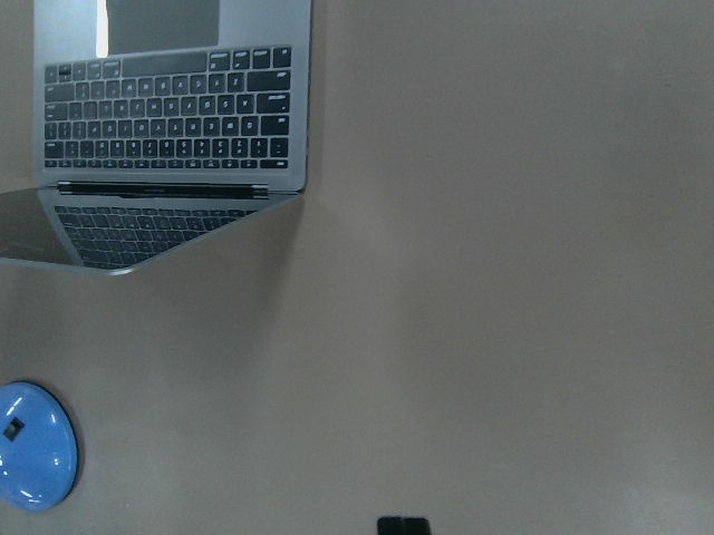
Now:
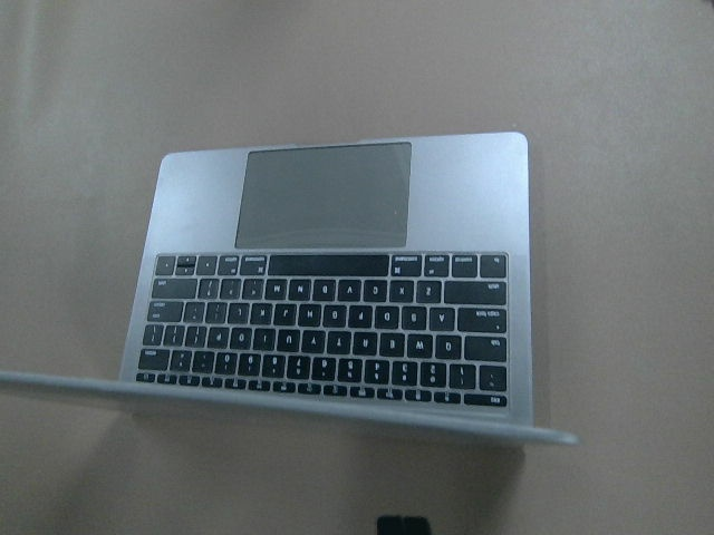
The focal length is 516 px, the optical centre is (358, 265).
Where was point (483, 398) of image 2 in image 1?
[272, 162]
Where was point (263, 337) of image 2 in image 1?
[124, 127]
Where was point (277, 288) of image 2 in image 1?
[129, 87]
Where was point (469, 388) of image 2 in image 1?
[263, 156]
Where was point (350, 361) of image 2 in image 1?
[184, 141]
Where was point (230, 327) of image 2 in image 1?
[101, 121]
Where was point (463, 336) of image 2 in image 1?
[259, 116]
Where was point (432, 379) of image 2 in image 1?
[239, 151]
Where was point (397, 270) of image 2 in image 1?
[213, 65]
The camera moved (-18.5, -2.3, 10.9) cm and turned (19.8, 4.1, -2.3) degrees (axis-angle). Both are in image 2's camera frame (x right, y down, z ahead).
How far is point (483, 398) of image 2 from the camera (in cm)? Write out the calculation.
Match in image 1: (272, 162)
Lens distortion: small
With the camera's turn undone = (272, 162) rotated by (-19.8, -4.1, 2.3) degrees = (235, 338)
Disparity in x = 235 - 483 = -248 px
Pixels from centre = 235 - 358 = -123 px
Depth = (focal length * move right - pixels from centre * move ahead) / disparity = (516 * (-18.5) - (-123) * 10.9) / (-248) = (-9546 - (-1340.7)) / (-248) = -8205.3 / (-248) = 33.1 cm
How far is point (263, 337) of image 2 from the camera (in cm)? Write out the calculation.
Match in image 1: (124, 127)
Lens distortion: small
With the camera's turn undone = (124, 127) rotated by (-19.8, -4.1, 2.3) degrees = (89, 297)
Disparity in x = 89 - 263 = -174 px
Pixels from centre = 89 - 358 = -269 px
Depth = (focal length * move right - pixels from centre * move ahead) / disparity = (516 * (-18.5) - (-269) * 10.9) / (-174) = (-9546 - (-2932.1)) / (-174) = -6613.9 / (-174) = 38.0 cm
